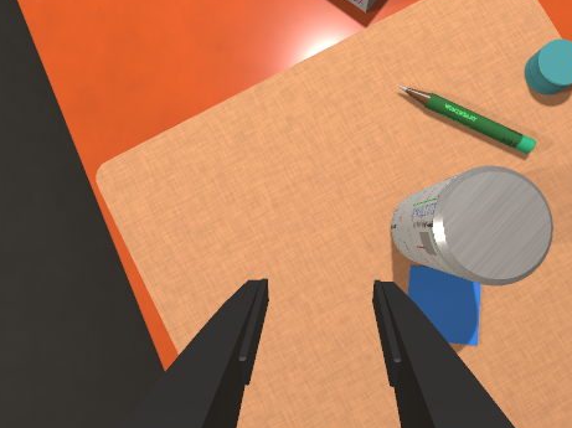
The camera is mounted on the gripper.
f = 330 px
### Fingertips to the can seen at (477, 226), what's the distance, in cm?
12.8 centimeters in a straight line.

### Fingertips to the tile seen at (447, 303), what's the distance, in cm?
24.7 centimeters in a straight line.

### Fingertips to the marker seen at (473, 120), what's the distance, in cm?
26.9 centimeters in a straight line.

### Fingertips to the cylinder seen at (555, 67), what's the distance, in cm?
32.3 centimeters in a straight line.

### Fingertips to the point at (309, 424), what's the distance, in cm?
26.6 centimeters in a straight line.

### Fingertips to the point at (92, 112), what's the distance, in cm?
33.2 centimeters in a straight line.

